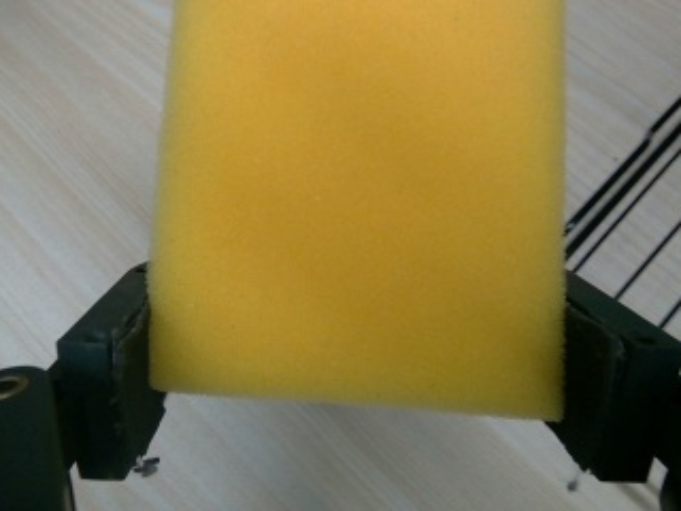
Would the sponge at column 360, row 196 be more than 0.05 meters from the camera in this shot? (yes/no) yes
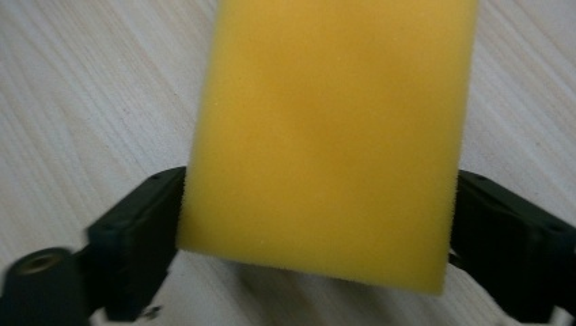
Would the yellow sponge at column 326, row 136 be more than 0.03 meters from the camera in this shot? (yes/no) yes
